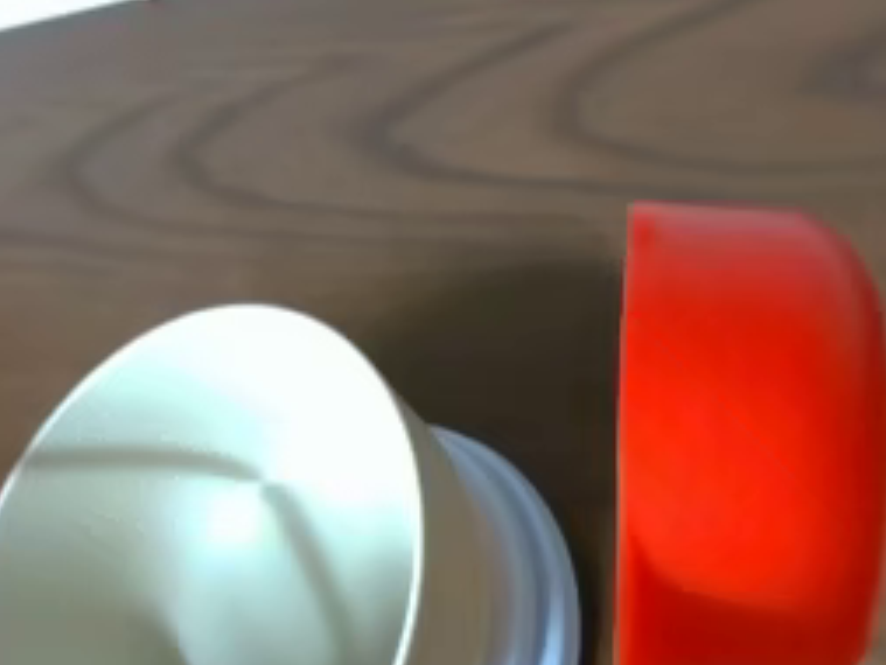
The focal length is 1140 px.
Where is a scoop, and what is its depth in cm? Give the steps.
Pixel: (754, 365)
Endpoints: (620, 515), (882, 520)
Span in pixels = √((882 − 620)² + (520 − 515)²) = 262 px
True span ≈ 2.3 cm
Distance from the camera = focal length × true span ÷ span in pixels = 1140 × 2.3 ÷ 262 = 10.0 cm
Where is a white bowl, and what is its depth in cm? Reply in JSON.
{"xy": [218, 656], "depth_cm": 37.2}
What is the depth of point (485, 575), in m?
0.31
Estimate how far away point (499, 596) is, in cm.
32.1
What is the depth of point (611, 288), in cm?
39.5
